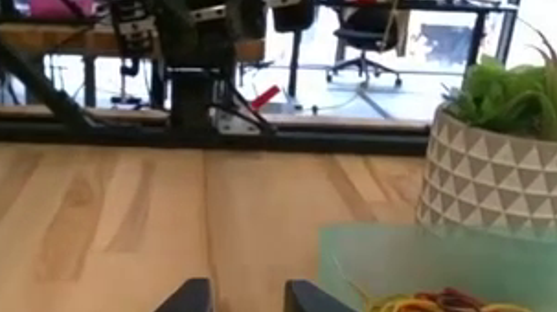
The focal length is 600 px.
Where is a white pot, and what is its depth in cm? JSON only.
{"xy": [515, 186], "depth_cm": 41.4}
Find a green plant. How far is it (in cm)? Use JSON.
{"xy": [528, 101], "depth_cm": 42.0}
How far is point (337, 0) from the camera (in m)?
4.224
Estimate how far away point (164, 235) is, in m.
0.523
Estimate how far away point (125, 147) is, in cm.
75.0
